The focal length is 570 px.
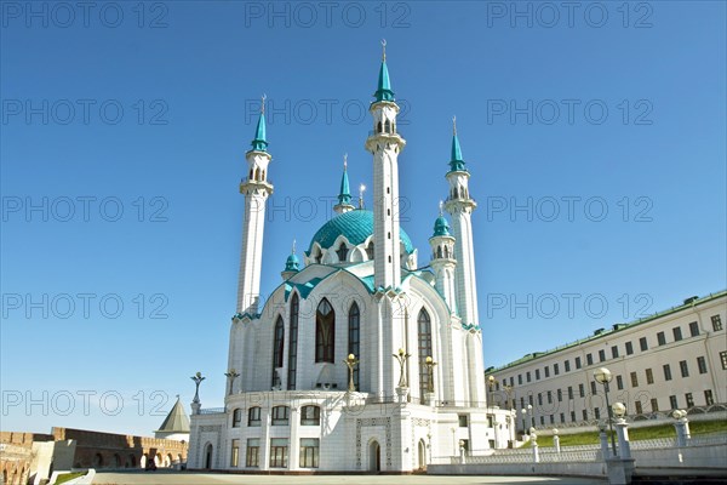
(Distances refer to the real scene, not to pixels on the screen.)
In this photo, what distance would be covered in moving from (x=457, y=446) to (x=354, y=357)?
9778 mm

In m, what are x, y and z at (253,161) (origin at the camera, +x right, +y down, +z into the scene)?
(-10.39, -7.63, 53.78)

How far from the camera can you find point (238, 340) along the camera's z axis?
47344 millimetres

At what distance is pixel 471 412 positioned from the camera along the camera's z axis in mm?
42219

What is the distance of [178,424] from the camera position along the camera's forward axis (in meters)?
68.8

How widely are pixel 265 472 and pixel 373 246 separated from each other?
19.9 meters

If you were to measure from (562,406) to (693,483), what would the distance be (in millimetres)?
54179

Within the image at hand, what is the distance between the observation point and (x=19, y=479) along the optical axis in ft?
113

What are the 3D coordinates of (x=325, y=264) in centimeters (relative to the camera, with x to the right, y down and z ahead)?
(-339, 199, 5050)

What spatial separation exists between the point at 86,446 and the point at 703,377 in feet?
172

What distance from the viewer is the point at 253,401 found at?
38594 mm

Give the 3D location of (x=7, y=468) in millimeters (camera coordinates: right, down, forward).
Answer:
(-19818, 12593, 31641)

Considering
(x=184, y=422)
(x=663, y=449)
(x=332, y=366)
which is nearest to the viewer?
(x=663, y=449)

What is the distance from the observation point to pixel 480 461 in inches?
1236

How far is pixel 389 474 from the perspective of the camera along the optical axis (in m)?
34.1

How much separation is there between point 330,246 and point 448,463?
25.1 metres

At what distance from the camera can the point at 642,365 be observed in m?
54.6

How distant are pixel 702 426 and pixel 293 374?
2857 cm

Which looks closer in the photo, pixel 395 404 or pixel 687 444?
pixel 687 444

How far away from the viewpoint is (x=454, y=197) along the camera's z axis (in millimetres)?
55062

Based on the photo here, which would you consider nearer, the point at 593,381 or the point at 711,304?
the point at 711,304

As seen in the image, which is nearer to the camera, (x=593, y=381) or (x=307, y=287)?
(x=307, y=287)

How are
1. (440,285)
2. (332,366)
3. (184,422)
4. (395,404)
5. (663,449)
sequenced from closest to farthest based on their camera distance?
(663,449)
(395,404)
(332,366)
(440,285)
(184,422)
